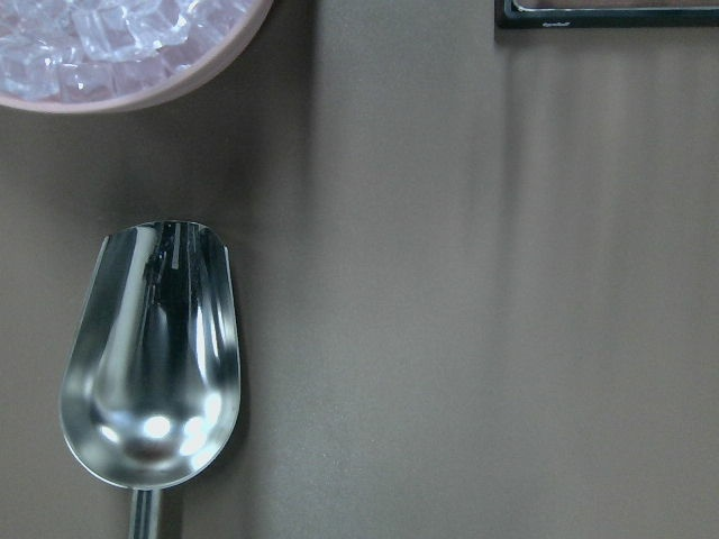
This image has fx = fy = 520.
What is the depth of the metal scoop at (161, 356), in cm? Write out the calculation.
Physical span ≈ 15.4 cm
Edge pixels: (125, 486), (199, 225)
Span in pixels = √((199 - 125)² + (486 - 225)²) = 271 px
Distance from the camera = focal length × physical span / span in pixels = 520 × 15.4 / 271 = 29.5 cm
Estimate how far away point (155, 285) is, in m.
0.302
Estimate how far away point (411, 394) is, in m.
0.334
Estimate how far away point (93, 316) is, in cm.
29.6
